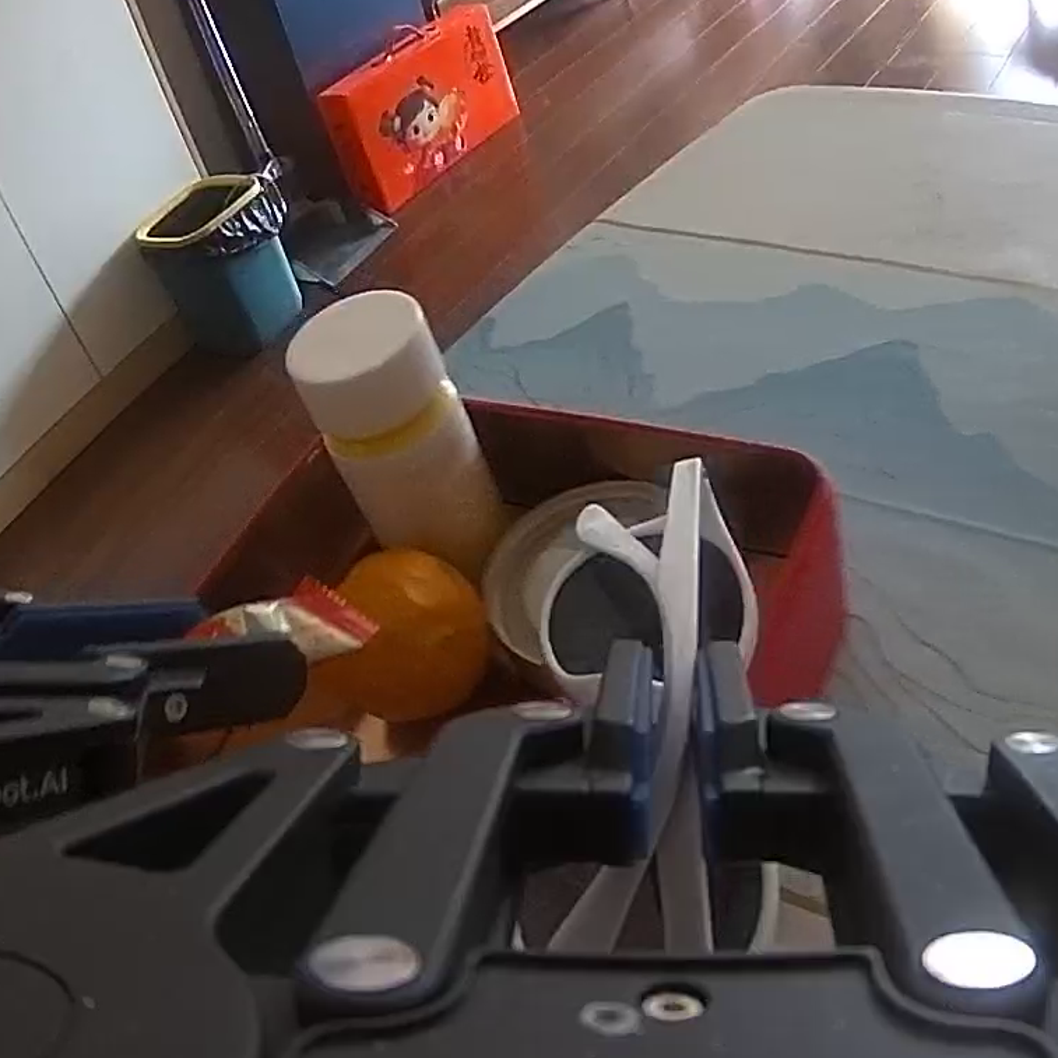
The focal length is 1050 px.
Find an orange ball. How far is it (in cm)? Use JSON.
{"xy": [429, 650], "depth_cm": 29.2}
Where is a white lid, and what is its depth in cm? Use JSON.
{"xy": [366, 372], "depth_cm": 28.7}
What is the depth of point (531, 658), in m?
0.305
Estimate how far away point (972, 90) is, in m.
2.275
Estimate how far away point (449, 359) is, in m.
0.481
